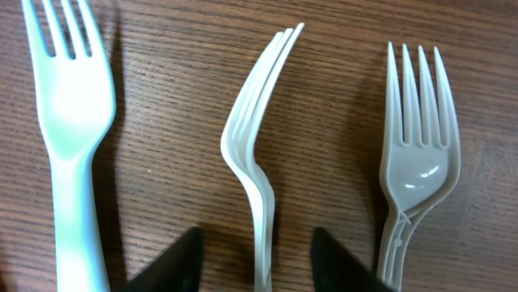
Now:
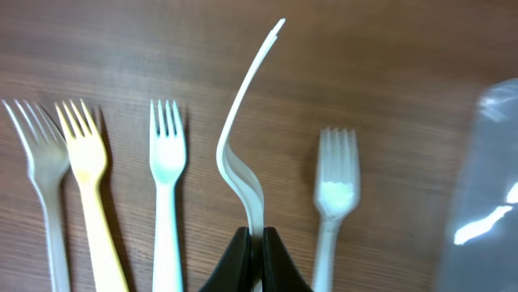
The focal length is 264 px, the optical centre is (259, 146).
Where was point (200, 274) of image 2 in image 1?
out of view
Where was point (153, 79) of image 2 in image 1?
out of view
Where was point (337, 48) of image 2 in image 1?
out of view
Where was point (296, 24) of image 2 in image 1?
out of view
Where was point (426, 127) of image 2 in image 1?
out of view
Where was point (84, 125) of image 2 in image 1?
out of view
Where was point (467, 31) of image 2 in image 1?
out of view
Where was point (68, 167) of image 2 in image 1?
out of view
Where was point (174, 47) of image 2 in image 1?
out of view
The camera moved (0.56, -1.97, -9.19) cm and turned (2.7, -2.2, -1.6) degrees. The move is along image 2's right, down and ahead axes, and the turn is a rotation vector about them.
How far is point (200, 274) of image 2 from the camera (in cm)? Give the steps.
Same point in image 1: out of view, so can't triangulate
Depth ≈ 19.3 cm
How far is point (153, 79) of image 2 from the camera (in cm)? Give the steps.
Same point in image 1: out of view, so can't triangulate
Depth ≈ 18.7 cm
